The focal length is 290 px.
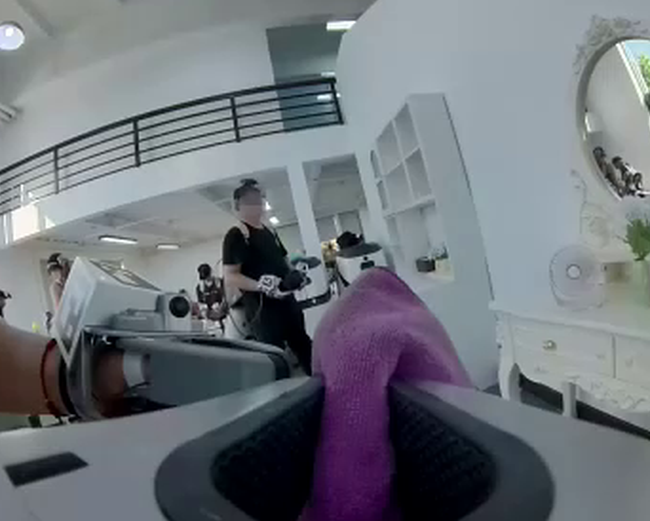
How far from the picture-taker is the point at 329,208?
457.8 centimetres

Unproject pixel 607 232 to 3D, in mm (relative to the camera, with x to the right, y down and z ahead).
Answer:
(975, -77, 722)

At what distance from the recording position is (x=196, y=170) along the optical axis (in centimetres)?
383.2

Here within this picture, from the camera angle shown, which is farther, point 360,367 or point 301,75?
point 301,75

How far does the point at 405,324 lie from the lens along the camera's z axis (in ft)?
0.36

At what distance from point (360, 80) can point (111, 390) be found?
3511mm

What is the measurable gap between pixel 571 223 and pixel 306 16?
5.07 metres

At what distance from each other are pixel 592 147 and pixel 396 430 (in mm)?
1197

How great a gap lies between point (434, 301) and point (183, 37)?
5.46 m

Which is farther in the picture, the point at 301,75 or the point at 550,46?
the point at 301,75

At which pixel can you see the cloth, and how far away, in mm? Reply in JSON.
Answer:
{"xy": [358, 430], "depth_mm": 97}

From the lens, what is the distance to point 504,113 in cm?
109.8

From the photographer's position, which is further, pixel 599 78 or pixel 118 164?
pixel 118 164

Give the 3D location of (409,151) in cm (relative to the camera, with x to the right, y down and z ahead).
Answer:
(53.7, -70.0, 169.8)

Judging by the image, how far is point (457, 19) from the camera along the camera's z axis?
117.4cm

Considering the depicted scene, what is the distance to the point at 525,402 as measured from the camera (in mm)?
1325

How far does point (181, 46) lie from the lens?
3810mm

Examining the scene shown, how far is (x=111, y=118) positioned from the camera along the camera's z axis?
12.355 ft
